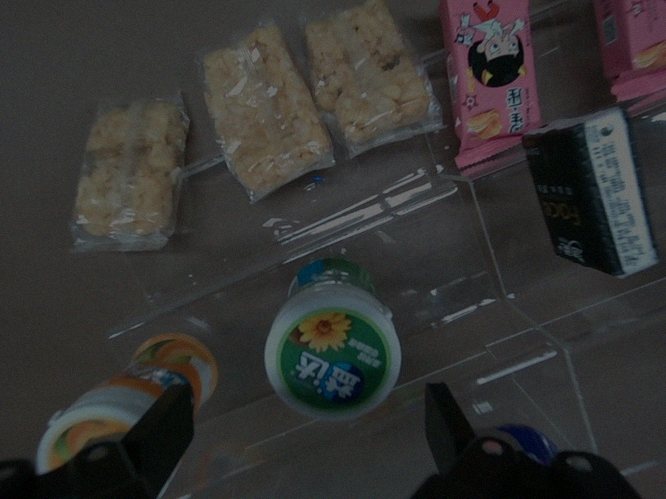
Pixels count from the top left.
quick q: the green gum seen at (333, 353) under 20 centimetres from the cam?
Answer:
Yes
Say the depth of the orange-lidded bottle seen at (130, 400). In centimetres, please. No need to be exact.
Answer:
About 17 centimetres
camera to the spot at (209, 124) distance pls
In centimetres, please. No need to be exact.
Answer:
About 31 centimetres
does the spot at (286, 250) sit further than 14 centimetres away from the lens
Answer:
Yes
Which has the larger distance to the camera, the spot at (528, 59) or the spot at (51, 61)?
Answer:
The spot at (51, 61)
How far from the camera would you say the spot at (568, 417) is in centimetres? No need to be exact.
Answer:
About 20 centimetres
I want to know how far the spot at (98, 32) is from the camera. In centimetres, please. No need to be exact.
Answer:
About 30 centimetres
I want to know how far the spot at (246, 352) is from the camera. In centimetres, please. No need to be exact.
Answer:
About 34 centimetres
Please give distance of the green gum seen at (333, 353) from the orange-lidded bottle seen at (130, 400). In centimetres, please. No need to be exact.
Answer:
About 9 centimetres
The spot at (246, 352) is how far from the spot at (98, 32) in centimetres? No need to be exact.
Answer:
About 27 centimetres
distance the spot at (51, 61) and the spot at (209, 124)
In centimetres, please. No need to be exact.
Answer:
About 13 centimetres
